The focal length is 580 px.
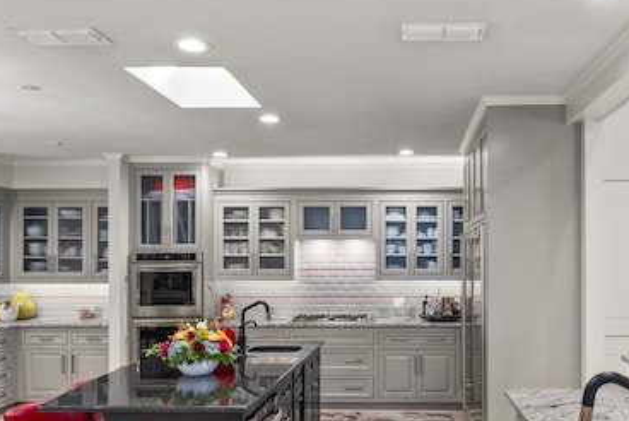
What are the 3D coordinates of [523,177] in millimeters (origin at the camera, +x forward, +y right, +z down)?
(3619, 1345, -215)

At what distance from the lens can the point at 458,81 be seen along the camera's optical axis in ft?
11.0

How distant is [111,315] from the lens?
617 centimetres

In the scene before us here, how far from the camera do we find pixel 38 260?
22.8 feet

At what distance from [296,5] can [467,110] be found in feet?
6.41

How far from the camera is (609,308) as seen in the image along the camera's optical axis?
333cm

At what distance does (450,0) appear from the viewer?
2.32 metres

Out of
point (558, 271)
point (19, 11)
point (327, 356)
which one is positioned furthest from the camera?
point (327, 356)

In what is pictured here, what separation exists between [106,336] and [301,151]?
278cm

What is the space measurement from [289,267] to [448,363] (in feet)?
6.47

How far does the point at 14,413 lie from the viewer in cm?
339

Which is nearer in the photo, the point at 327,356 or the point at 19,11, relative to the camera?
the point at 19,11

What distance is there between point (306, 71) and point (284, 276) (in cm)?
341

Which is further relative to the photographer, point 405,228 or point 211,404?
point 405,228

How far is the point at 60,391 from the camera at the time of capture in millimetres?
6393

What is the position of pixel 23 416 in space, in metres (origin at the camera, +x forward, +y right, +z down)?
(3.39, -1.56, 1.13)

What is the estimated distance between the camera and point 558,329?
139 inches

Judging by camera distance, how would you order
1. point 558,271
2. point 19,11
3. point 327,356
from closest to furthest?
point 19,11 → point 558,271 → point 327,356

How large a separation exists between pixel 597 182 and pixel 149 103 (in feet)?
9.78

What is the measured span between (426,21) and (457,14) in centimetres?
14

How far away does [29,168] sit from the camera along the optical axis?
7090 mm

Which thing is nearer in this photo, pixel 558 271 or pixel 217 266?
pixel 558 271

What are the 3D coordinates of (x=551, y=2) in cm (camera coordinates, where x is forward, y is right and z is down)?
(228, 95, -83)
